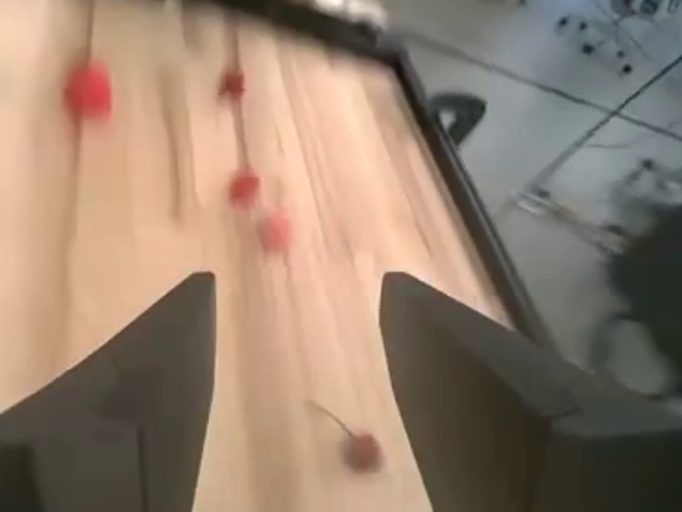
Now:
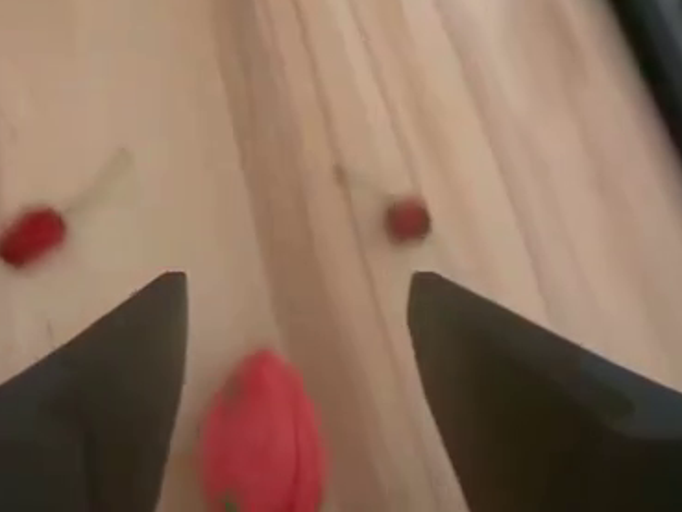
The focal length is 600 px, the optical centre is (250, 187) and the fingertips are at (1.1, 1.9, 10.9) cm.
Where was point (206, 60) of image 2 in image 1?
[222, 305]
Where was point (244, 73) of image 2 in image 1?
[248, 319]
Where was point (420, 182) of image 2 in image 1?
[372, 425]
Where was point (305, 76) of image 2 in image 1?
[291, 331]
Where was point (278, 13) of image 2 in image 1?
[277, 285]
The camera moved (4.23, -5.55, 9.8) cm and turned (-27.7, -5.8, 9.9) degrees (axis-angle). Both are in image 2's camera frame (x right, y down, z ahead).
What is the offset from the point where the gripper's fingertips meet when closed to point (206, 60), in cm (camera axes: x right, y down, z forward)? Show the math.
In image 1: (222, 305)
Lens distortion: small
Without the rotation = (222, 305) rotated by (27.7, 5.8, -9.9) degrees = (279, 7)
Shift in x = 279 - 206 = 73 px
Pixels from centre = 279 - 250 = 29 px
Depth = (focal length * move right - pixels from centre * move ahead) / shift = (600 * 4.23 - 29 * 9.8) / 73 = (2538 - 284.2) / 73 = 2253.8 / 73 = 30.9 cm
Right of the camera = (x - centre x) * depth / focal length = (206 - 250) * 30.9 / 600 = -2.3 cm
Down from the camera = (y - centre y) * depth / focal length = (60 - 187) * 30.9 / 600 = -6.5 cm
From the fingertips = (right, down, depth) - fingertips = (-2.3, -6.5, 30.9) - (1.1, 1.9, 10.9) = (-3.4, -8.4, 20.0) cm
Would the fingertips close on that exact spot? no
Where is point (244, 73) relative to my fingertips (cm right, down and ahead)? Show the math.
In image 1: (248, 319)
Lens distortion: small
Without the rotation = (248, 319) rotated by (27.7, 5.8, -9.9) degrees = (308, 17)
Shift in x = 308 - 244 = 64 px
Pixels from centre = 308 - 250 = 58 px
Depth = (focal length * move right - pixels from centre * move ahead) / shift = (600 * 4.23 - 58 * 9.8) / 64 = (2538 - 568.4) / 64 = 1969.6 / 64 = 30.8 cm
Right of the camera = (x - centre x) * depth / focal length = (244 - 250) * 30.8 / 600 = -0.3 cm
Down from the camera = (y - centre y) * depth / focal length = (73 - 187) * 30.8 / 600 = -5.9 cm
From the fingertips = (right, down, depth) - fingertips = (-0.3, -5.9, 30.8) - (1.1, 1.9, 10.9) = (-1.4, -7.8, 19.9) cm
Would the fingertips close on that exact spot? no
